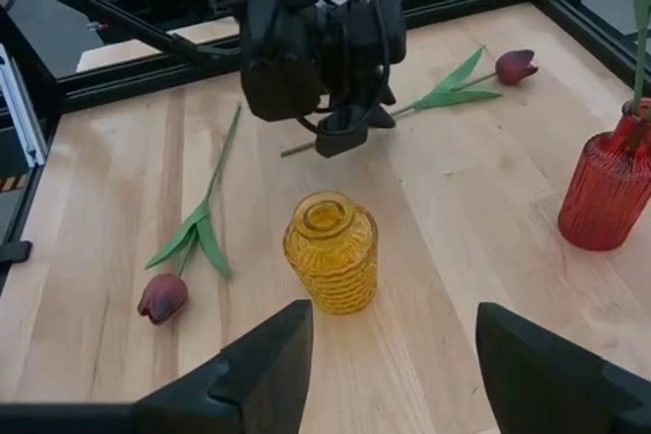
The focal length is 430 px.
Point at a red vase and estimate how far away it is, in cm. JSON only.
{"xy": [612, 188], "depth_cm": 32.2}
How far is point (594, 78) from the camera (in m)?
0.523
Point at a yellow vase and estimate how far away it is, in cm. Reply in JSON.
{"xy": [330, 251], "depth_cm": 30.5}
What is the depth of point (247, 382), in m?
0.064
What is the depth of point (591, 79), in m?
0.522
